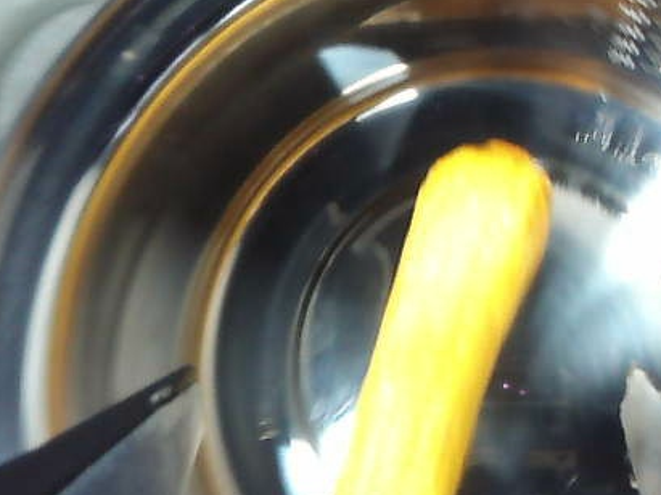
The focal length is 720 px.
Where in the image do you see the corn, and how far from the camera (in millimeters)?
(441,376), 189 millimeters

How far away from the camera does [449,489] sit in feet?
0.63

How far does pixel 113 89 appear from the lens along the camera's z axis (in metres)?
0.18

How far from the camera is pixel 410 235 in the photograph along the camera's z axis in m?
0.21

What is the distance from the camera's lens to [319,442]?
0.815 ft

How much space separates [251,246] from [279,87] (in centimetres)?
5.8

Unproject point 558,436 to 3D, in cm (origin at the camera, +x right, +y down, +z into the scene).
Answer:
(7.6, 6.3, 23.6)

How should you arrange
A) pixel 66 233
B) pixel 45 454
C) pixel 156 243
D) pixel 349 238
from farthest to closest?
pixel 349 238, pixel 156 243, pixel 66 233, pixel 45 454

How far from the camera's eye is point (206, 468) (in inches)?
9.28

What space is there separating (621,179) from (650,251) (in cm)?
2.8

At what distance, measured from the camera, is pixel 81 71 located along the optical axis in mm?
183

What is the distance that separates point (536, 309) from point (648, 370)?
0.04m

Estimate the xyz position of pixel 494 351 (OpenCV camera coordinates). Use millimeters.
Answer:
(45, 29, 196)

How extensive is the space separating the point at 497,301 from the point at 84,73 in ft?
0.39

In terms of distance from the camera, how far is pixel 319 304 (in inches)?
10.13

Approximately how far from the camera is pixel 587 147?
9.22 inches

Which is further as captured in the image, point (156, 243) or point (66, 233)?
point (156, 243)

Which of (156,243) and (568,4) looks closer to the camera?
(568,4)
